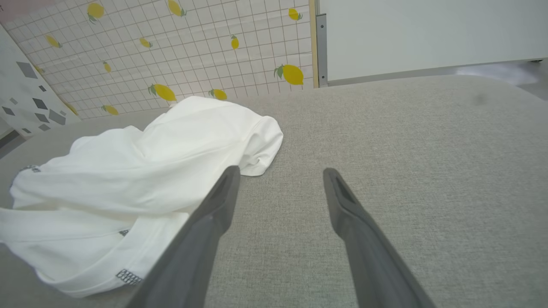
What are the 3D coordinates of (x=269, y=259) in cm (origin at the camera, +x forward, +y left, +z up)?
(16.9, 0.4, -8.5)

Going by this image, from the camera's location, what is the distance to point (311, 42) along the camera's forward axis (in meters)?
0.747

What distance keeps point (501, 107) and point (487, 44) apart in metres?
0.915

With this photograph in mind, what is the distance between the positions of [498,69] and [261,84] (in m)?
1.065

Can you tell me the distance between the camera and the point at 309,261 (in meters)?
0.163

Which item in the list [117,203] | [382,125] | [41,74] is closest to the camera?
[117,203]

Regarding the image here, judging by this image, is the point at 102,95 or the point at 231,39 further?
the point at 102,95

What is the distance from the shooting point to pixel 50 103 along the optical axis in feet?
3.330

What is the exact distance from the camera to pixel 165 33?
76.7 centimetres

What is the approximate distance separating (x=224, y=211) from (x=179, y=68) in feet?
3.047

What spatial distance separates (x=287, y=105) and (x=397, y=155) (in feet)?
0.599

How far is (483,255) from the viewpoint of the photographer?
14.7cm

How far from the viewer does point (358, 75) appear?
0.982 m

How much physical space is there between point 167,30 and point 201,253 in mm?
923

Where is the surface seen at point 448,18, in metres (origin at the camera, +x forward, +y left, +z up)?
(0.801, -0.683, 0.535)

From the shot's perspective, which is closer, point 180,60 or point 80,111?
point 180,60

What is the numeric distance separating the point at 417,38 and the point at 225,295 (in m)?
1.109

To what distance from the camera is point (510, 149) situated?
0.214m

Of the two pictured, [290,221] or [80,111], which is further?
[80,111]

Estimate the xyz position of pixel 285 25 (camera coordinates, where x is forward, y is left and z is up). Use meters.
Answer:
(0.717, -0.038, 0.441)

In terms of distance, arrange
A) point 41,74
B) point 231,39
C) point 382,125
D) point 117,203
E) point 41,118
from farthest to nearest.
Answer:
point 41,118 → point 41,74 → point 231,39 → point 382,125 → point 117,203

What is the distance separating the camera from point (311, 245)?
0.170 m

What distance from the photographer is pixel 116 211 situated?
0.171 meters
